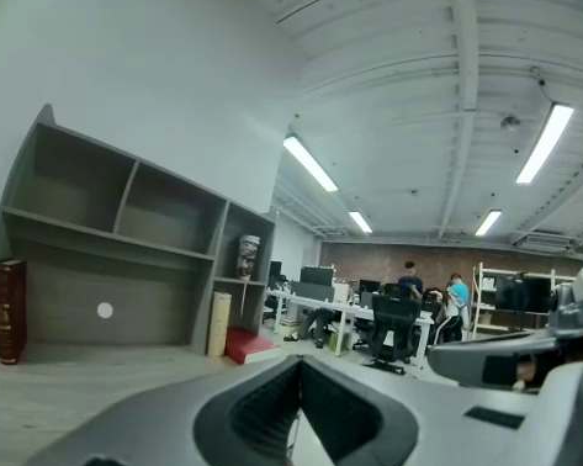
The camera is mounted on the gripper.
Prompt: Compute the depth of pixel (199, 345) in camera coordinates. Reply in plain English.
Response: Estimated at 524 mm.

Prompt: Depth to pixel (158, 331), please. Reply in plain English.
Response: About 513 mm from the camera.

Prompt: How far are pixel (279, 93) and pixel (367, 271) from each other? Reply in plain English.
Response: I get 4668 mm.

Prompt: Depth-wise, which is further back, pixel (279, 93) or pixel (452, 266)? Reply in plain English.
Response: It's pixel (452, 266).

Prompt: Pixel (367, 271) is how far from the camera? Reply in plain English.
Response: It's about 4742 mm away.

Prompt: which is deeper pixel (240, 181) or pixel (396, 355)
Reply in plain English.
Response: It would be pixel (396, 355).

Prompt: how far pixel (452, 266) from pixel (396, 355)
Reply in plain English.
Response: Around 3907 mm.

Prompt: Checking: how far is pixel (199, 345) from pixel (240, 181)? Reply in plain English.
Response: It's about 698 mm.

